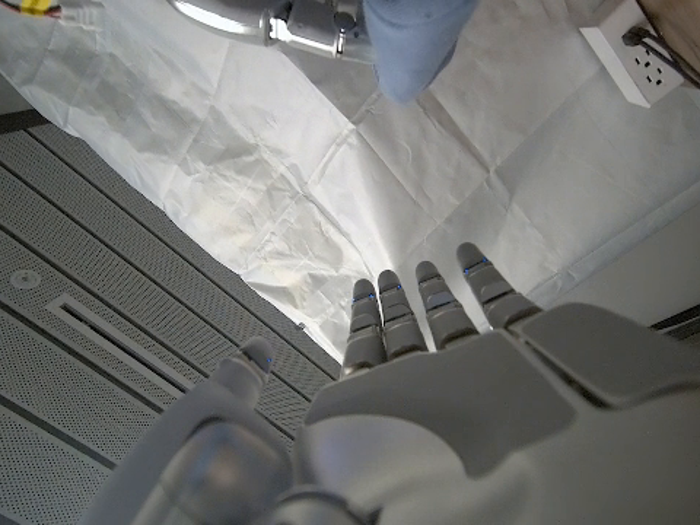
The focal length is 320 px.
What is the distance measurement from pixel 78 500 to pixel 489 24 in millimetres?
1412

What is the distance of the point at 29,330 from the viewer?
1.035 meters

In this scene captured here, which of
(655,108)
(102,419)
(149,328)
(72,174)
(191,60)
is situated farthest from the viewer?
(72,174)

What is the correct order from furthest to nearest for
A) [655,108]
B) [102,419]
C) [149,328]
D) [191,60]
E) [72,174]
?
[72,174] > [149,328] > [102,419] > [191,60] > [655,108]

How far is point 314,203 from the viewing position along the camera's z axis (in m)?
0.681

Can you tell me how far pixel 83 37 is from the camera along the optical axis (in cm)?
64.6

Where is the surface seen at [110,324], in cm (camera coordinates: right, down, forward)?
(-88.8, 21.2, 119.6)

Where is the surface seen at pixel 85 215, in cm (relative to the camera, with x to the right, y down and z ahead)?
(-110.0, -18.0, 135.4)

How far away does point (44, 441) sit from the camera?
91.7 cm

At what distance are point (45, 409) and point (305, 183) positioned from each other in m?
1.028

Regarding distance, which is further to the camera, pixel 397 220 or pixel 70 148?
pixel 70 148

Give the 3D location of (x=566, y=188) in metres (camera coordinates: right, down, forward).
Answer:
(0.386, -0.120, 0.581)

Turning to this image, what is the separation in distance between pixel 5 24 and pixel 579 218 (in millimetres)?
1193

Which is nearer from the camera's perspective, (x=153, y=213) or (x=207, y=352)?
(x=207, y=352)

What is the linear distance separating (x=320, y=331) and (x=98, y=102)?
2.162ft

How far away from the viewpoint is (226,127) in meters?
0.655

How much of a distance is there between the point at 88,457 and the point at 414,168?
1.190 metres

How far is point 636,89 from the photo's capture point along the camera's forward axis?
1.548 ft

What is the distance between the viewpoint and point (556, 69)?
0.522 meters

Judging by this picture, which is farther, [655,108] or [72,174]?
[72,174]

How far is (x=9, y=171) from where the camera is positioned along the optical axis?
1252 millimetres

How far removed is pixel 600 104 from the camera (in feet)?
1.750

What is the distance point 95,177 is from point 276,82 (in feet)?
4.502
